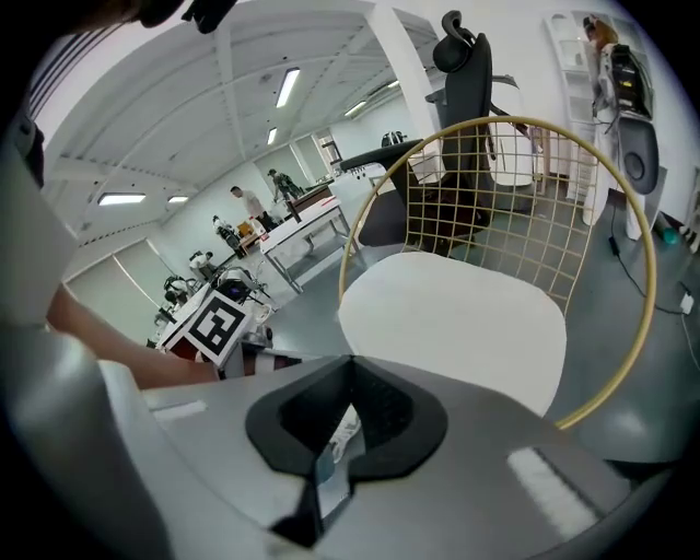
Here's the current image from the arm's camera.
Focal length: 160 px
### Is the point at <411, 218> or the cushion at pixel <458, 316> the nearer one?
It looks like the cushion at pixel <458, 316> is nearer.

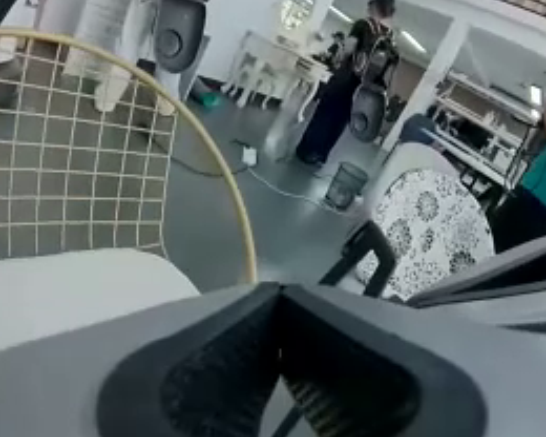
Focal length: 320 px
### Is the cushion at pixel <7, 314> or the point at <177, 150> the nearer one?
It looks like the cushion at pixel <7, 314> is nearer.

